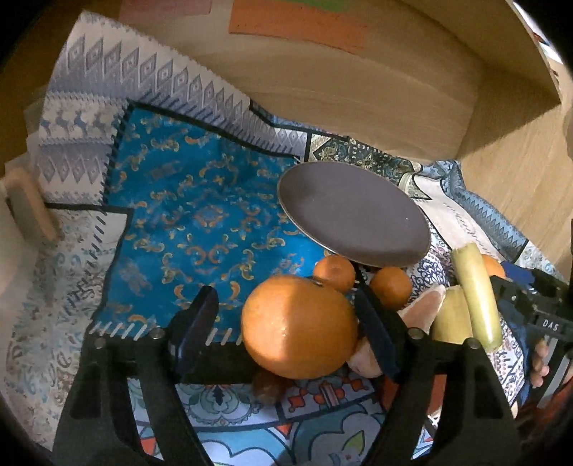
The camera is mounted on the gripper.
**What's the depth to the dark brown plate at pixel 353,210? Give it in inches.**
About 10.3 in.

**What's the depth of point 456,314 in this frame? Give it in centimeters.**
Roughly 12.8 cm.

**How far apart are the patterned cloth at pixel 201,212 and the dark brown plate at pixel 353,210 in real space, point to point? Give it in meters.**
It comes to 0.177 m.

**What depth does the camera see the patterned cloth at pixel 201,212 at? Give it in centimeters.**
Maybe 21.0 cm.

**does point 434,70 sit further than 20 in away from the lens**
No.

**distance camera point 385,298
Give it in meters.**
Looks like 0.154 m.

